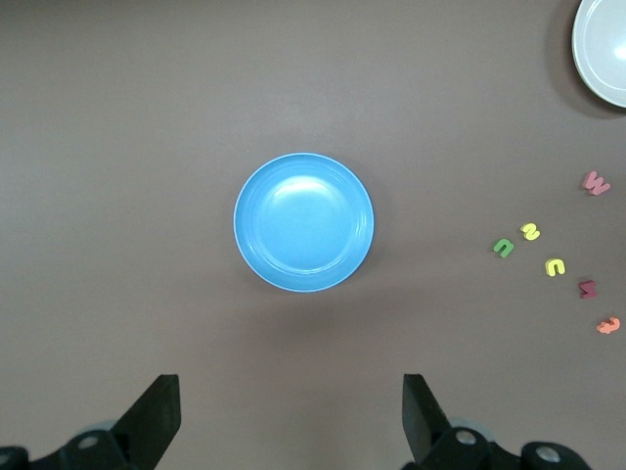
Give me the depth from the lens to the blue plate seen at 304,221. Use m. About 0.550 m.
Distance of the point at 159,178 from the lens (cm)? Roughly 54.9 cm from the viewpoint.
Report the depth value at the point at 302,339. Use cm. It's about 58.3 cm away.
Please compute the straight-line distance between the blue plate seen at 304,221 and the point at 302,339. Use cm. Just about 18.2 cm.
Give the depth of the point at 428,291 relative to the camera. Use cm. 57.0 cm or so.
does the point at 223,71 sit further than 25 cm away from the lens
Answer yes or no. Yes
